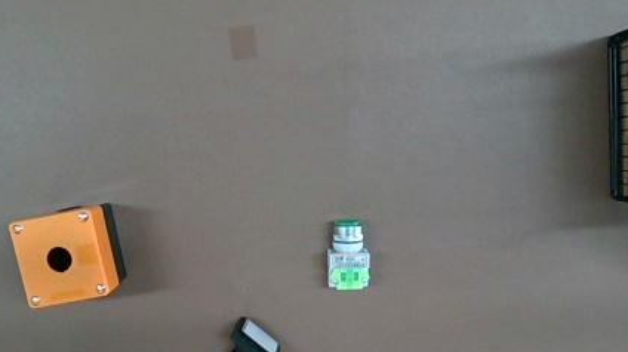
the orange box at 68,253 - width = 8.4cm.
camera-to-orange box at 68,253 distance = 49.8cm.
